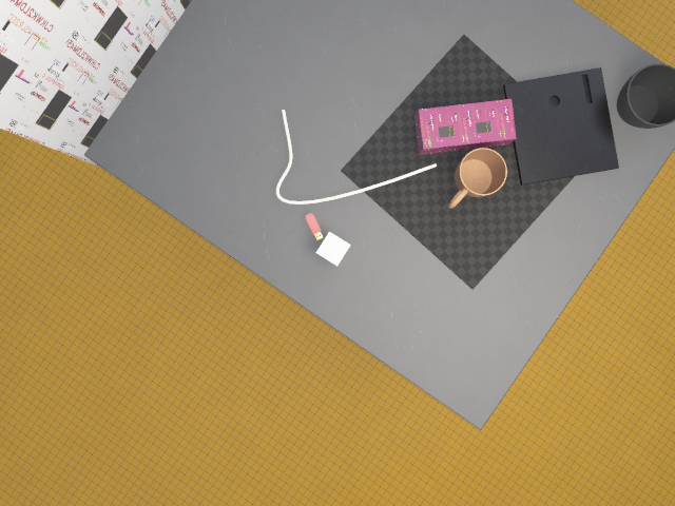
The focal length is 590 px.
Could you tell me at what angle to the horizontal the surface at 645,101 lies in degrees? 0 degrees.
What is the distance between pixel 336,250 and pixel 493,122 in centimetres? 34.5 cm.
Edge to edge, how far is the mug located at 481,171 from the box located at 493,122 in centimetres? 1.2 cm.
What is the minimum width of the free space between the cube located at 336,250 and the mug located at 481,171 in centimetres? 18.2 cm.
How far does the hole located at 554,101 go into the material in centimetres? 0.9 cm.
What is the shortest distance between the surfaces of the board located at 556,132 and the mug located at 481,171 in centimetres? 4.5 cm.
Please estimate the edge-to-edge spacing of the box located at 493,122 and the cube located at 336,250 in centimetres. 20.5 cm.
